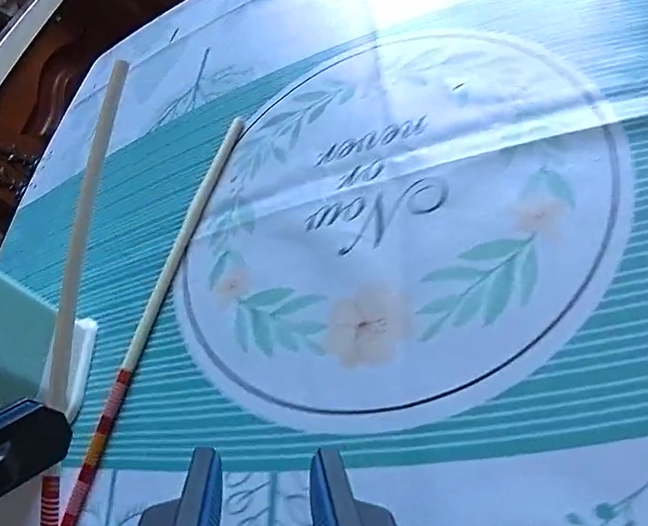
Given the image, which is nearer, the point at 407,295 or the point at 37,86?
the point at 407,295

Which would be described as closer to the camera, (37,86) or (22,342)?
(22,342)

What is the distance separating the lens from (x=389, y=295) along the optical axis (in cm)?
18.0

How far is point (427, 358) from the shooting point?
160mm

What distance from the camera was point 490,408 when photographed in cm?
14.1

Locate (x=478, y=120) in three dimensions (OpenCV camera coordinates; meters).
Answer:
(0.066, -0.061, 0.204)

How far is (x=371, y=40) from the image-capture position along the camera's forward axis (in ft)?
0.90

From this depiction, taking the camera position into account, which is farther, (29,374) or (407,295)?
(29,374)

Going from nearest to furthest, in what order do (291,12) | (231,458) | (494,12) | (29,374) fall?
(231,458), (29,374), (494,12), (291,12)

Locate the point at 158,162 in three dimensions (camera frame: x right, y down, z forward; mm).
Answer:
(-104, -66, 313)

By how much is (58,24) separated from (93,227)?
608 millimetres

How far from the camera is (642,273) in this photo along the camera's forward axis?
0.14 m

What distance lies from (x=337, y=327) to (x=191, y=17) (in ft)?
1.30

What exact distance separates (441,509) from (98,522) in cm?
14.8

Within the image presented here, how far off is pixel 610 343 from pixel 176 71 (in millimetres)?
365

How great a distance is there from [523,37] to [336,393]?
189 mm

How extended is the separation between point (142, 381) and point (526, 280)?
0.17 metres

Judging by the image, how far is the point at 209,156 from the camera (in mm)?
285

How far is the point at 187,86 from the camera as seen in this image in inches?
14.03

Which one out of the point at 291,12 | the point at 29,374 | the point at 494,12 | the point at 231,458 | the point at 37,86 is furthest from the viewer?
the point at 37,86

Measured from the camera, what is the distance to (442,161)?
201mm

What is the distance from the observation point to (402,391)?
15.8 centimetres

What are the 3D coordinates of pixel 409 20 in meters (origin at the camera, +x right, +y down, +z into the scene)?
(0.052, -0.140, 0.269)
